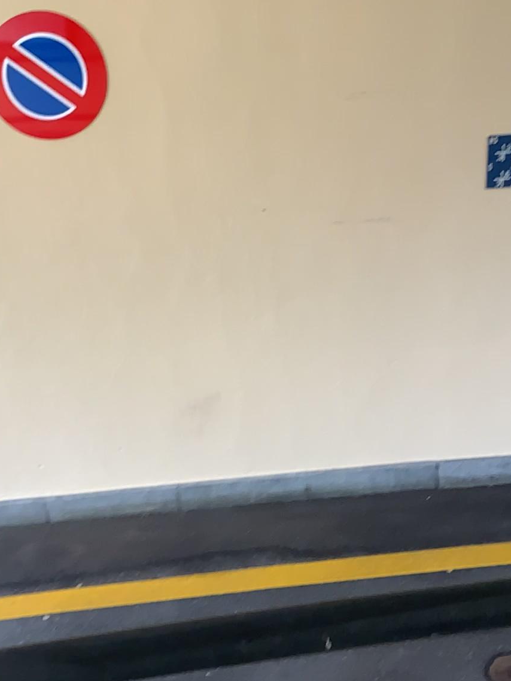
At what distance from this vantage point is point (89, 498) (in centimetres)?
451

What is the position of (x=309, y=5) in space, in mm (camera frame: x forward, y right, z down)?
(3853, 216, -1348)

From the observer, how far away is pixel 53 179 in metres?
4.02

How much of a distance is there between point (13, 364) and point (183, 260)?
906mm

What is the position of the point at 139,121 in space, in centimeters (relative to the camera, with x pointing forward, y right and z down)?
(397, -48, -91)

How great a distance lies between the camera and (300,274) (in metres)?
4.26

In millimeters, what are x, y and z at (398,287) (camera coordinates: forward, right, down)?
(4322, 647, -239)

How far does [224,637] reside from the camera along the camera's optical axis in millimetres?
796

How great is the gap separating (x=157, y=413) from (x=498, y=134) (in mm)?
1953

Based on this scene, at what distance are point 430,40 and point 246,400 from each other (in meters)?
1.76

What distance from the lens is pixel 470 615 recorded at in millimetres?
786

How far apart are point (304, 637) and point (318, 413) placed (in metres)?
3.71

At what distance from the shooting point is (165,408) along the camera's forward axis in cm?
443

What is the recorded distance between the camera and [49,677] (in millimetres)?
744

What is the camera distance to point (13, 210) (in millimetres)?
4054

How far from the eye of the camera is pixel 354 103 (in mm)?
4012
